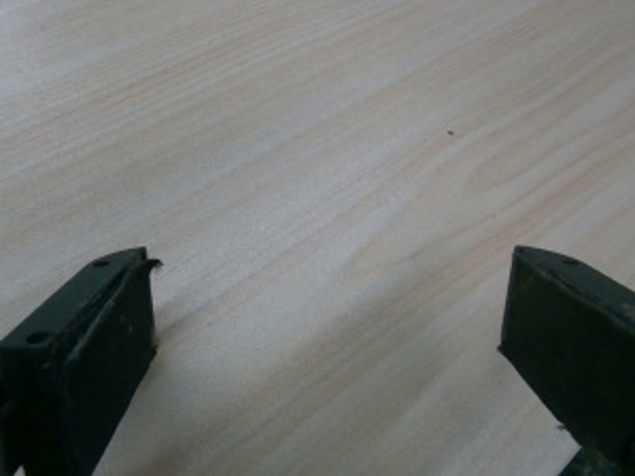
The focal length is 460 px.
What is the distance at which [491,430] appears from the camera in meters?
0.135

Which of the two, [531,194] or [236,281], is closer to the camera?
[236,281]

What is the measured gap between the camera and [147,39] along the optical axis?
0.571 ft

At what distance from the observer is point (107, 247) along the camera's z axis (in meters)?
0.136

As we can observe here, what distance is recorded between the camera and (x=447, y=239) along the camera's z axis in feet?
0.527

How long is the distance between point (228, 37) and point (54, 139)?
7.9cm

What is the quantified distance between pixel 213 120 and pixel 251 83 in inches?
0.91

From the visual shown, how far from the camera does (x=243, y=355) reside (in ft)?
0.426

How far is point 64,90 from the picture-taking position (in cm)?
15.7

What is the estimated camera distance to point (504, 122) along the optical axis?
0.628ft

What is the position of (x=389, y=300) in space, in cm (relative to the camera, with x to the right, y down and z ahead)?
(2.3, 2.0, 14.7)

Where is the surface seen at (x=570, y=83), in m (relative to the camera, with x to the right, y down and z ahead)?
(0.112, -0.069, 0.210)

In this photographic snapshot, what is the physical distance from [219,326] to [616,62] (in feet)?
0.723

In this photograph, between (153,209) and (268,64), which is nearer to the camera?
(153,209)

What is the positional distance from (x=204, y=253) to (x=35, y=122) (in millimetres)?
75

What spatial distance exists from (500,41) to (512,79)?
2.4cm

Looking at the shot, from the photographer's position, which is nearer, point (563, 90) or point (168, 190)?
point (168, 190)

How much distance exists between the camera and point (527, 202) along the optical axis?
0.572 ft

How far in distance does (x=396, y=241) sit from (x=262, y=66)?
8.7cm

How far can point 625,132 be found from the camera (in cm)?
20.1

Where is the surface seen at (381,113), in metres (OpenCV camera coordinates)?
(0.025, -0.049, 0.181)
